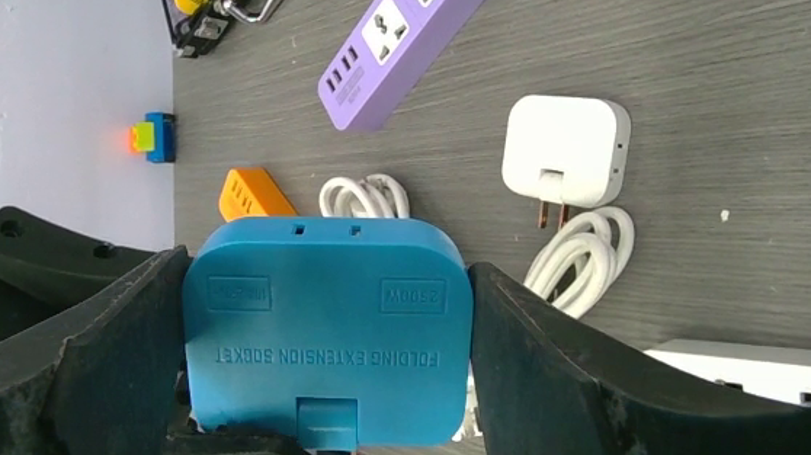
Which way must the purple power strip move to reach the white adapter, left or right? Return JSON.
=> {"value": "right"}
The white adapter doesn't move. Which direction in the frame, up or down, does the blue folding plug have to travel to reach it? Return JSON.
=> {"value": "up"}
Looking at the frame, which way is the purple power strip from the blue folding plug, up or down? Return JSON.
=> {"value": "up"}
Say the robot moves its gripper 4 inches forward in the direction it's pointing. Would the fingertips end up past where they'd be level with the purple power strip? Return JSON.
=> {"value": false}
